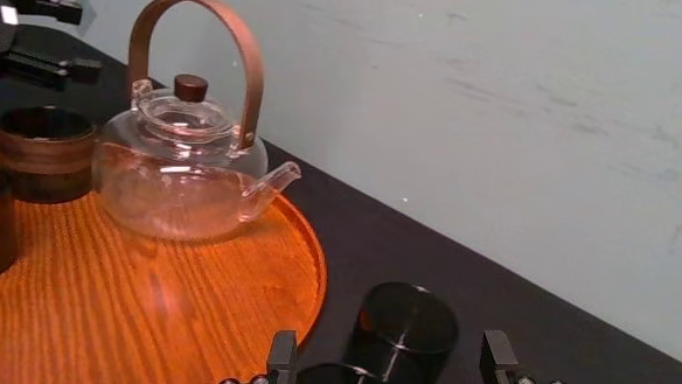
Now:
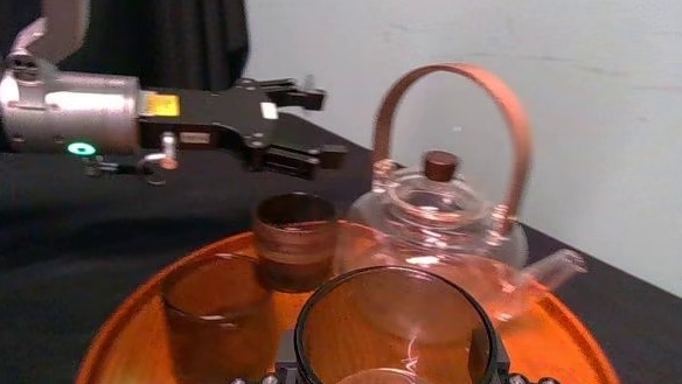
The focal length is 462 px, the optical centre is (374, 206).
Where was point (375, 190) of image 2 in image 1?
[133, 109]
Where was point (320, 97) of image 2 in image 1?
[78, 11]
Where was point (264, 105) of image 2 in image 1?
[4, 9]
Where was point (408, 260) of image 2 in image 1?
[160, 171]
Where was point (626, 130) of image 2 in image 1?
[365, 76]
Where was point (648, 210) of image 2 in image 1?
[379, 143]
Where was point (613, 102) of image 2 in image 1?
[357, 51]
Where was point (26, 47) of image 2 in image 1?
out of view
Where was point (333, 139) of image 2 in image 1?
[110, 62]
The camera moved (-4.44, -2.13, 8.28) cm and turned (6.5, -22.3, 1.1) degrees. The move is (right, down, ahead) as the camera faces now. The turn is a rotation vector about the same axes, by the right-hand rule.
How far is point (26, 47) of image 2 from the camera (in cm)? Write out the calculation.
Same point in image 1: out of view, so can't triangulate
Depth by eye ≈ 28.4 cm
